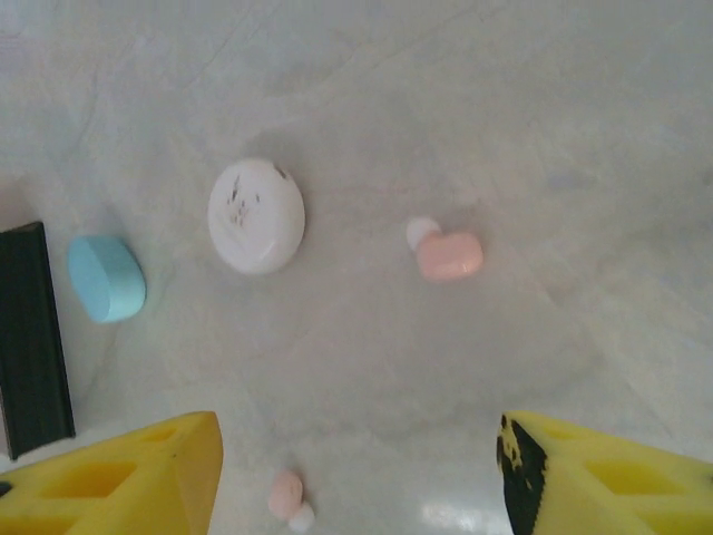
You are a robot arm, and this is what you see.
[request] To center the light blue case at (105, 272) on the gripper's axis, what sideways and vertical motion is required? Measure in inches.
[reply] It's 5.7 in left and 1.6 in down.
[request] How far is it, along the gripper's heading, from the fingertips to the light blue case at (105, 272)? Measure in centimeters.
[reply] The light blue case at (105, 272): 15.5 cm.
